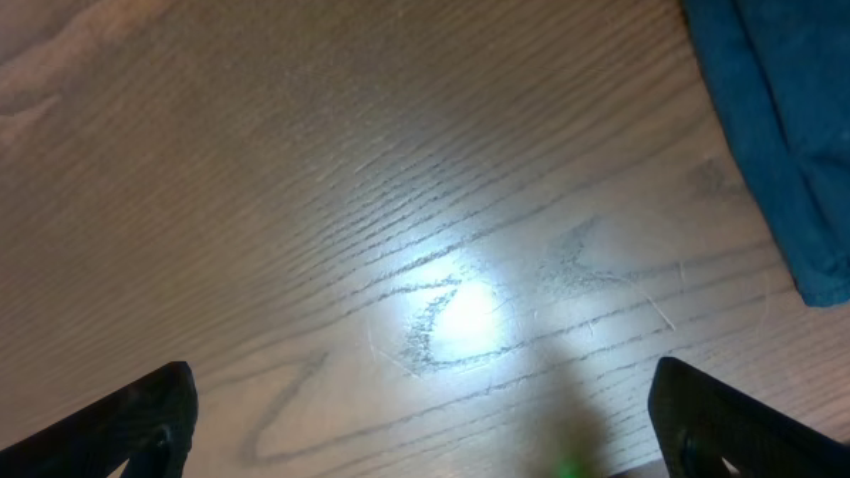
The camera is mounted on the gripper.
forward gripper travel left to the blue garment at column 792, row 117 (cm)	11
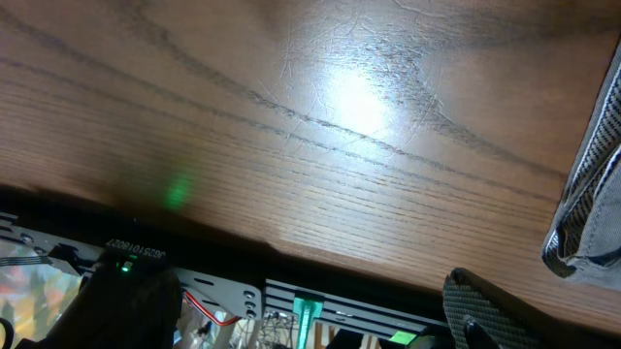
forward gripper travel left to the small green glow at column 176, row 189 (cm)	11
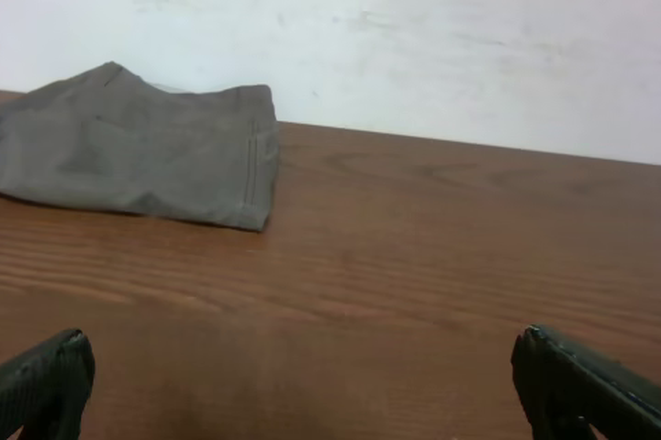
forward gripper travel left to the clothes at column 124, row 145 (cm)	37
